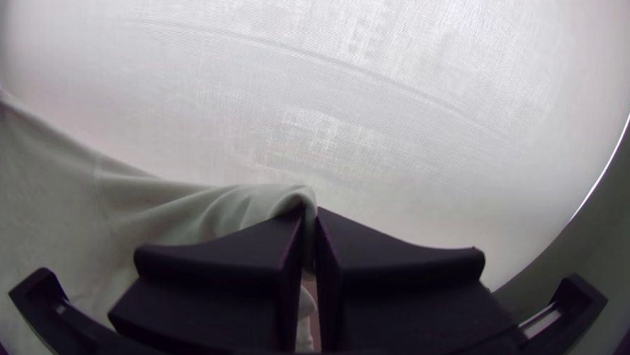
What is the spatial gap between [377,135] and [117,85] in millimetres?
417

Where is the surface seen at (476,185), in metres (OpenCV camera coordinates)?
(0.265, 0.021, 0.338)

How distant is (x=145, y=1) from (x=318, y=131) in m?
0.33

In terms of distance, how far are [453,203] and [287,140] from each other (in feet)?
0.93

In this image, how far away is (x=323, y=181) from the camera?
1.150ft

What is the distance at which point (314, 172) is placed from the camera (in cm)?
34.5

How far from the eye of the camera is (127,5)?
8.49 inches

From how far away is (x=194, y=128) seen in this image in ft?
1.02

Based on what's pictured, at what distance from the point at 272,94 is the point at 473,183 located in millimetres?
337

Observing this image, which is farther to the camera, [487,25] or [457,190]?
[457,190]

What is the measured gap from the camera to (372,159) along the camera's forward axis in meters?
0.33

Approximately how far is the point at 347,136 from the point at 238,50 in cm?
18.2

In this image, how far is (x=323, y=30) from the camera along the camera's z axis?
0.25 m

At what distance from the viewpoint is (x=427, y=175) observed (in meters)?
0.34

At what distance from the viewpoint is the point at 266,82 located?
0.927 ft

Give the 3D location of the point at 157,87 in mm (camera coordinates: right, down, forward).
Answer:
(-230, -124, 284)

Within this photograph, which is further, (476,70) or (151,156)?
(151,156)

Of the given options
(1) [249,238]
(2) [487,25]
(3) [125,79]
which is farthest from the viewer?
(3) [125,79]

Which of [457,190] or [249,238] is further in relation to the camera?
[457,190]

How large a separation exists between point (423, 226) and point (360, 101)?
0.24 meters

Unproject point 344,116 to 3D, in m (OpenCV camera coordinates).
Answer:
(0.038, -0.077, 0.304)

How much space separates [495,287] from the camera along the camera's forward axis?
0.49 meters

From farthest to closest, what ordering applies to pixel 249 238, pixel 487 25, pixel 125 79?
pixel 125 79
pixel 487 25
pixel 249 238
